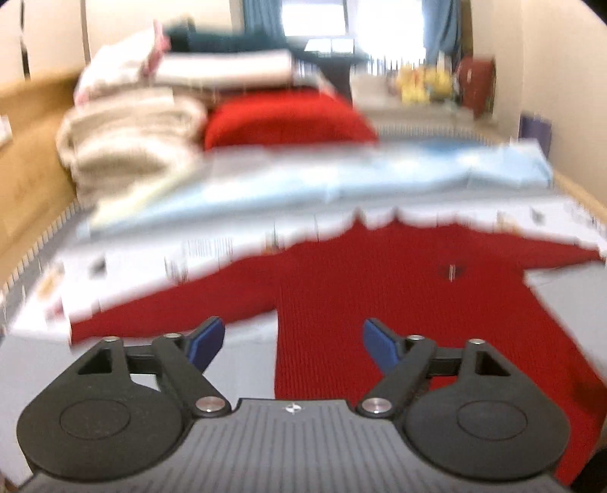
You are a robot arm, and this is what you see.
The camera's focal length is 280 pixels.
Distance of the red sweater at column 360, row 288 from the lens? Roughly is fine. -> 45 centimetres.
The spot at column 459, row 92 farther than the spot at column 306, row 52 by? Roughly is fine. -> 42 centimetres.
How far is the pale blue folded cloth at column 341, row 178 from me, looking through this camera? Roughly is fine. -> 81 centimetres.
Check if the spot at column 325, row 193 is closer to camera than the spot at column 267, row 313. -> No.
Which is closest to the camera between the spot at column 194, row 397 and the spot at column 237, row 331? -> The spot at column 194, row 397.
